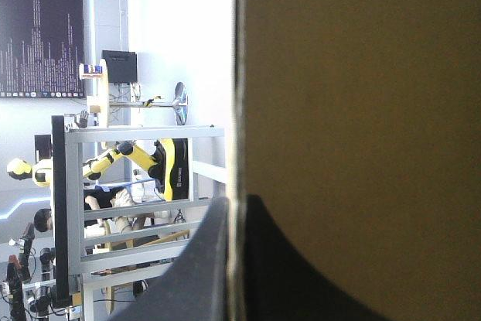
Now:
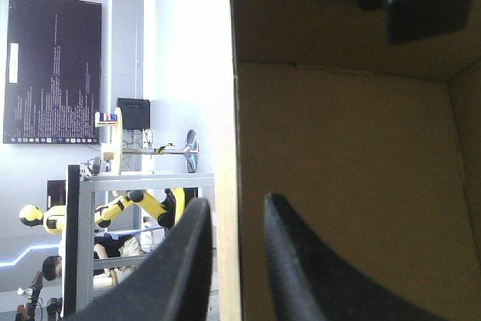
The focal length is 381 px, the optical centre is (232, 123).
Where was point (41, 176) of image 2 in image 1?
[28, 131]
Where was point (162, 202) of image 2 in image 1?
[152, 154]
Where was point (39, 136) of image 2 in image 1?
[22, 90]
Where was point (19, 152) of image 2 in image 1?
[4, 107]
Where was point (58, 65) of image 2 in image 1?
[38, 15]
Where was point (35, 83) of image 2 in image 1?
[14, 35]
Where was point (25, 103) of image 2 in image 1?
[5, 56]
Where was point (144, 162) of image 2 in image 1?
[132, 116]
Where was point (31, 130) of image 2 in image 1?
[14, 84]
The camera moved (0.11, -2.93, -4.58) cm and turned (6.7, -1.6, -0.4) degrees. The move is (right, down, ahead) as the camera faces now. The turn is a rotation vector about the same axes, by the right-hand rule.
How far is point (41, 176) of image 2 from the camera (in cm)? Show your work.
Match in image 1: (28, 131)
Lens distortion: small
Without the rotation = (28, 131) rotated by (-6.7, 1.6, 0.4) degrees = (40, 174)
Shift in y = 174 - 176 = -2 px, too small to triangulate
Depth by eye ~ 517.3 cm
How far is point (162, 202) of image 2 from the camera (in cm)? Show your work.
Match in image 1: (152, 154)
Lens distortion: small
Without the rotation = (152, 154) rotated by (-6.7, 1.6, 0.4) degrees = (161, 199)
Shift in y = 199 - 202 = -3 px, too small to triangulate
Depth by eye ~ 375.0 cm
